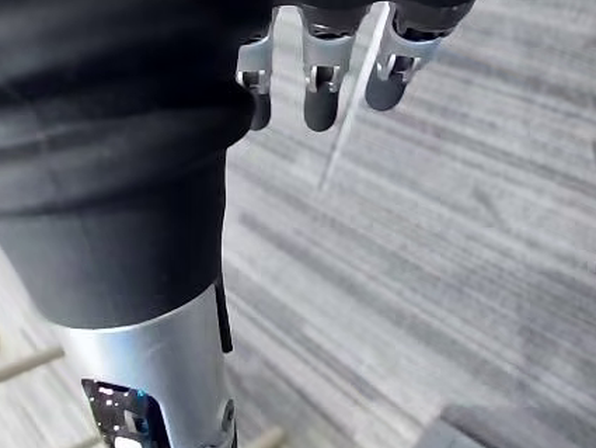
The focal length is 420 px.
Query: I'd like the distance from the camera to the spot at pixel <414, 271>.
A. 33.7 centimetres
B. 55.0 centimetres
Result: B.
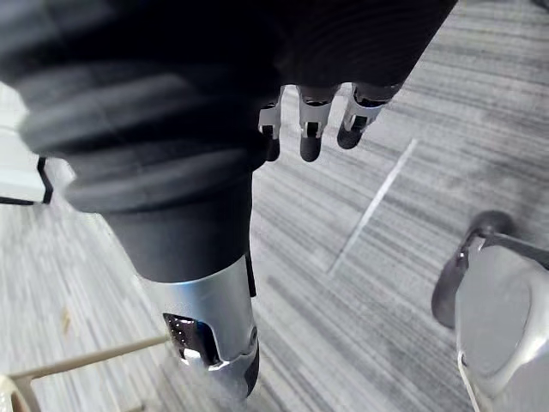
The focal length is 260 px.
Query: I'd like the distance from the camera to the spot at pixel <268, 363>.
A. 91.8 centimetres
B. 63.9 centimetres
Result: B.
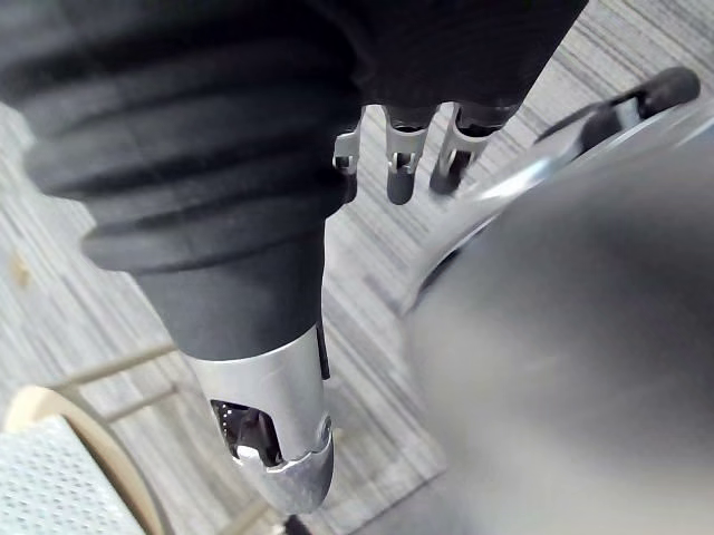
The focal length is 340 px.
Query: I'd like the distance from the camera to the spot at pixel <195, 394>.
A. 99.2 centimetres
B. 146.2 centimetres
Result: A.
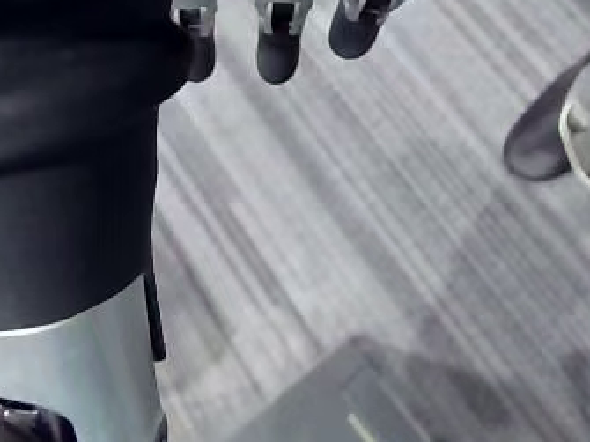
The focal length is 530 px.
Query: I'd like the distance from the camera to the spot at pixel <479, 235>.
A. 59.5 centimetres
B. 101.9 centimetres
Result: A.
